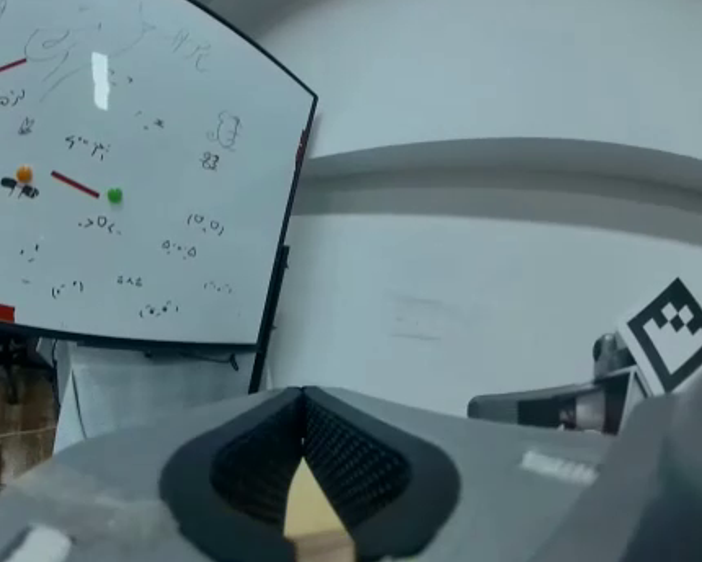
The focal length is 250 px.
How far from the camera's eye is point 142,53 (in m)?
0.269

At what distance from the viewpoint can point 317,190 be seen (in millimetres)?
935

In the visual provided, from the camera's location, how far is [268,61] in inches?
21.10

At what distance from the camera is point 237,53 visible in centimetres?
45.2

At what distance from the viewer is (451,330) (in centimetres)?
66.1

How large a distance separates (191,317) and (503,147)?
0.868 metres

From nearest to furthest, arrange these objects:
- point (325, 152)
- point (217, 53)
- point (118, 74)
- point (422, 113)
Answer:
point (118, 74) → point (217, 53) → point (422, 113) → point (325, 152)

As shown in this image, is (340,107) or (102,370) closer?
(102,370)

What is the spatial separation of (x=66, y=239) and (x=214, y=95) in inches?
18.49

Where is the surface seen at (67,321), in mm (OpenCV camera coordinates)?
(-505, 90, 264)

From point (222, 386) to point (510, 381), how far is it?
779 millimetres

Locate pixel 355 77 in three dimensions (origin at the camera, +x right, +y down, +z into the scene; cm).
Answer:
(5.0, -73.1, 73.4)

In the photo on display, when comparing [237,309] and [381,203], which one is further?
[381,203]

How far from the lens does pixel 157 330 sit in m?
0.422

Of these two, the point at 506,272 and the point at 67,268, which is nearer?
the point at 67,268

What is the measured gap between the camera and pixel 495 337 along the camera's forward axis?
60.9 centimetres

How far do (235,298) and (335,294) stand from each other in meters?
0.346

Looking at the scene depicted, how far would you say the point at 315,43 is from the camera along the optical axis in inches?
34.65

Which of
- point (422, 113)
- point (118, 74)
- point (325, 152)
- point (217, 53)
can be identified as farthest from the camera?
point (325, 152)

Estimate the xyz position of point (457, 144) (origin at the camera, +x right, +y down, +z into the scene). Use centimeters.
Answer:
(29.0, -34.2, 57.9)

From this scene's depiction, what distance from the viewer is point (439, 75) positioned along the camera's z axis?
591mm

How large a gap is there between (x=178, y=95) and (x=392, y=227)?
2.263 feet

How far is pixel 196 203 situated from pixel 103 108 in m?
0.284
